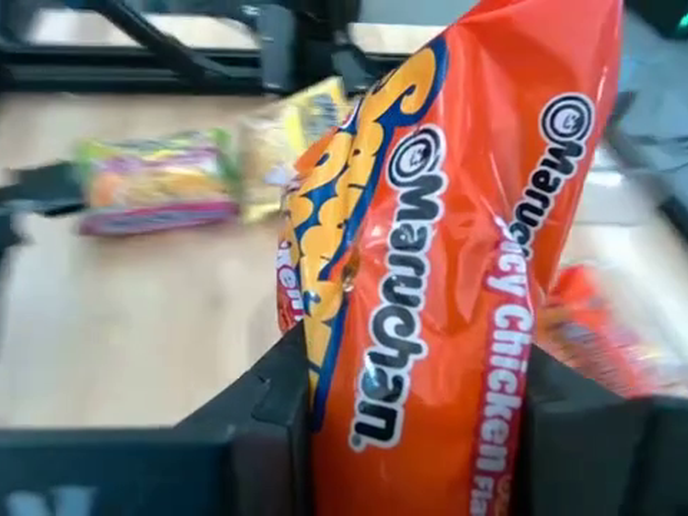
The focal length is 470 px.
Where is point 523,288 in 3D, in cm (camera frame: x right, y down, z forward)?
(2.7, 0.5, 7.1)

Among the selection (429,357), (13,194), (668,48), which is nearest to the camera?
(429,357)

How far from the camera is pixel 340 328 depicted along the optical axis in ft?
0.25

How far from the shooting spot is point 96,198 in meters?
0.38

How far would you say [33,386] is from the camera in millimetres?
310

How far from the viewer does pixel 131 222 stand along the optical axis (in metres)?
0.39

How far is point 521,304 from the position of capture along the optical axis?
0.07m

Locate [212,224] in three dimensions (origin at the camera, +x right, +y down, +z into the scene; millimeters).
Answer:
(-119, -31, 418)

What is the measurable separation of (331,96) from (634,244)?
34.4cm

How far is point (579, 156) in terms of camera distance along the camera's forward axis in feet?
0.26

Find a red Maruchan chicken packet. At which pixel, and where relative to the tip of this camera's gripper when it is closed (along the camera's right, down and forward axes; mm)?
[445,273], offset (8, -16, -38)

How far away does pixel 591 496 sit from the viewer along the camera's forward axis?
5.1 centimetres

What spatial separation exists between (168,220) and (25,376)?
159 mm

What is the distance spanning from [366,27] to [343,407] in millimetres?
664

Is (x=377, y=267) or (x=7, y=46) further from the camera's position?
(x=7, y=46)

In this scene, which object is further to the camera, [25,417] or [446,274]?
[25,417]

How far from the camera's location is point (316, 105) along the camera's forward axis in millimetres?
448
